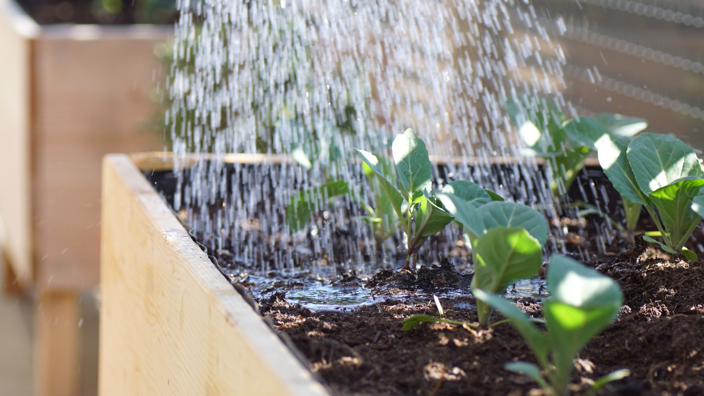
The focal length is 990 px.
From the lens, the green leaf @ <577, 309> is about 72.0 cm away.
The z-distance from the camera to the sunlit green leaf @ <382, 196> is 123.2 cm.
The camera sees the young plant @ <410, 192> at a depth of 104.1 cm.
The estimated distance from the young plant @ <410, 192> to the sunlit green leaf @ <382, 196> is 19.2 cm.
In camera coordinates, the puddle of water has a depth of 109.2 cm.
